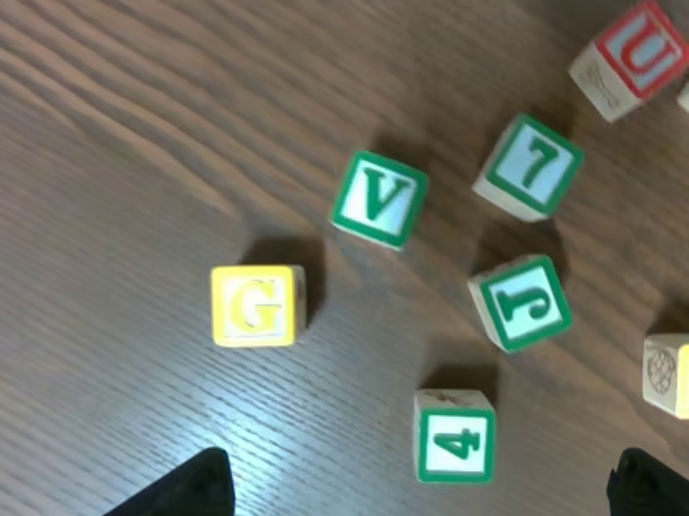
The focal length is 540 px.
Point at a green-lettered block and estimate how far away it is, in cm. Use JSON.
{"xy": [519, 296], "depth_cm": 20.9}
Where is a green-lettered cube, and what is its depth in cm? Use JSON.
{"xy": [386, 187], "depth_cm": 20.4}
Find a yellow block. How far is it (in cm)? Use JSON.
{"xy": [254, 290], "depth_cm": 20.2}
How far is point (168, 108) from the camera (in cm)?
22.7
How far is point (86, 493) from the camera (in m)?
0.233
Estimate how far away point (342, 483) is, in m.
0.239
